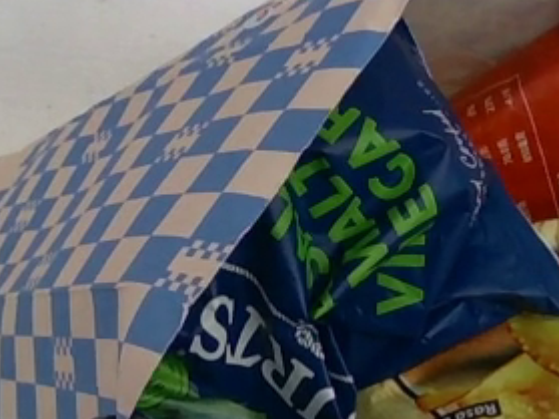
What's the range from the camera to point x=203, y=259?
about 14.3 cm
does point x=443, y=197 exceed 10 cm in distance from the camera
yes
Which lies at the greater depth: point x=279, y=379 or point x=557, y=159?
point x=557, y=159
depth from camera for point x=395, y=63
about 23.6 cm
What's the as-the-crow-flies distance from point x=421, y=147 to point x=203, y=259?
about 10.1 cm
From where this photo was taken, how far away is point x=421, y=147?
about 22.6 cm
